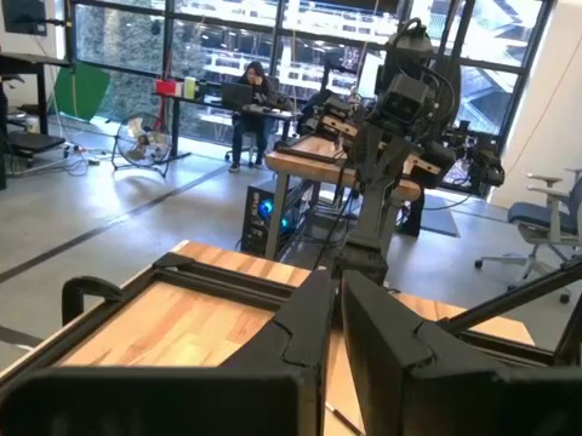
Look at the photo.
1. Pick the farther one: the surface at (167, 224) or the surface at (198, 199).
The surface at (198, 199)
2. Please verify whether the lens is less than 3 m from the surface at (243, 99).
No
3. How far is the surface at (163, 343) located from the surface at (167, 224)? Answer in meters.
~2.47 m
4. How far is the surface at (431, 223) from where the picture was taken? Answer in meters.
~3.60 m
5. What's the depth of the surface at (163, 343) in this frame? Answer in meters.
~0.59 m
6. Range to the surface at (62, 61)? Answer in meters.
~3.65 m
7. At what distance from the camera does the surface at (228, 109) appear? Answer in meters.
~3.87 m
